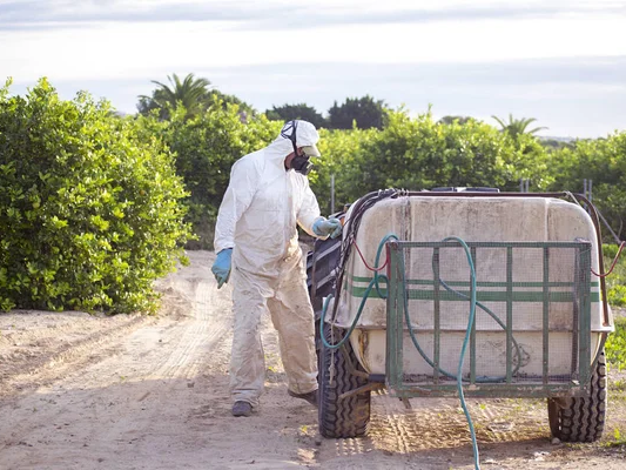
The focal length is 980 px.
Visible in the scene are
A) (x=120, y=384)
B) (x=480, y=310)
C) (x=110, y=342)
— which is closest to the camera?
(x=480, y=310)

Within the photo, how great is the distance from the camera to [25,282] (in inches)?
461

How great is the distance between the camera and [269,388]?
8.90 m

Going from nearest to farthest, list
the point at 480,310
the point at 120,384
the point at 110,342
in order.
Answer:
the point at 480,310 < the point at 120,384 < the point at 110,342

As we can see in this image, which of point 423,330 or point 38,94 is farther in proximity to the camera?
point 38,94

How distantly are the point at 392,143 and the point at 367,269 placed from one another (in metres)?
18.0

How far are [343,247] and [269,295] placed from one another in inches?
48.9

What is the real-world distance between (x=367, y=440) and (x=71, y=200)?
611cm

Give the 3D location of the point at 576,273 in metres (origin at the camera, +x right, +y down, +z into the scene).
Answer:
(1.62, 0.23, 6.00)

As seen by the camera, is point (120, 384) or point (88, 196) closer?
point (120, 384)

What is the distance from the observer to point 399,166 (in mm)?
23797

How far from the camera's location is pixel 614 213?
81.6 ft

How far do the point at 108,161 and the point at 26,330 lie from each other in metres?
2.93

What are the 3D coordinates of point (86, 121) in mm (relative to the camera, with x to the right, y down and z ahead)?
(-2902, -1451, 12554)

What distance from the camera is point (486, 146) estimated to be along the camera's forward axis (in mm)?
23796

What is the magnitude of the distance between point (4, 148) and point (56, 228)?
3.80 feet

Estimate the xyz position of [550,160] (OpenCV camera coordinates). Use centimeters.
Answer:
(758, -238, 3121)

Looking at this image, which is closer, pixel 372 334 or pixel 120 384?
pixel 372 334

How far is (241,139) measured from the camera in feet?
82.2

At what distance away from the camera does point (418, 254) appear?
6.10 metres

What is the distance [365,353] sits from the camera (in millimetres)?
6330

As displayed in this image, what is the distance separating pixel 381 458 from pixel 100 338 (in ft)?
18.1

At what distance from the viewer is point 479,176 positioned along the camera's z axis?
76.9ft
